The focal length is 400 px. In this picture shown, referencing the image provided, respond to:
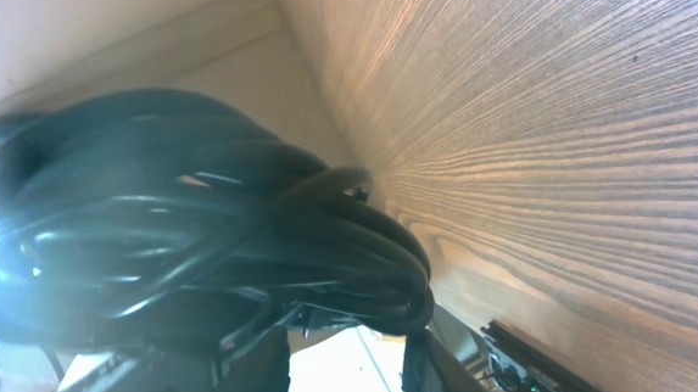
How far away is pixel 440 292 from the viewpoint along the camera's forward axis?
738mm

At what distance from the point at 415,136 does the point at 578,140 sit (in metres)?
0.24

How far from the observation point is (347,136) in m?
0.82

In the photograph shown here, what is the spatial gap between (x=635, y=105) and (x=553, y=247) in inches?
5.67

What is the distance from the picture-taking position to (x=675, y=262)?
19.1 centimetres

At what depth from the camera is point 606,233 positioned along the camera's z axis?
0.23 m

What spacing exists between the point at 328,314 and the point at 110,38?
92.9 cm

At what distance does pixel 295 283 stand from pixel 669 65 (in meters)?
0.16

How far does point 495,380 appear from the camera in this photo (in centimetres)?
45.7

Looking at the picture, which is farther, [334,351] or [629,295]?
[334,351]

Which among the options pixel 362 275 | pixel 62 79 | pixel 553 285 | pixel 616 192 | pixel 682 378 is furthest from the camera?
pixel 62 79

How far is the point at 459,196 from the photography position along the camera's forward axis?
41.2 centimetres

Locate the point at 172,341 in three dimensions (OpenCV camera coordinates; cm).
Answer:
(-5.0, 4.2, 11.2)

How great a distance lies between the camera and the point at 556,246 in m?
0.28

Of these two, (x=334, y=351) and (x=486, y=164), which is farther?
(x=334, y=351)

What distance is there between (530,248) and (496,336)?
209 mm

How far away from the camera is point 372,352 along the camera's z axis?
246.3 centimetres

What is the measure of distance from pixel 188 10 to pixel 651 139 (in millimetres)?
914

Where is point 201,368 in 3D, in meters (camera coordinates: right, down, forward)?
(-0.042, 0.050, 0.113)

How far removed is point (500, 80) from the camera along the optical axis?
0.25 m

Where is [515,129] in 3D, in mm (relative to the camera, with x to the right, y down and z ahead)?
(111, -44, 262)

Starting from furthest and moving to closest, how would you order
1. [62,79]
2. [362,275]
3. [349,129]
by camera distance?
[62,79], [349,129], [362,275]

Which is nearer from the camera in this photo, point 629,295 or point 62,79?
point 629,295
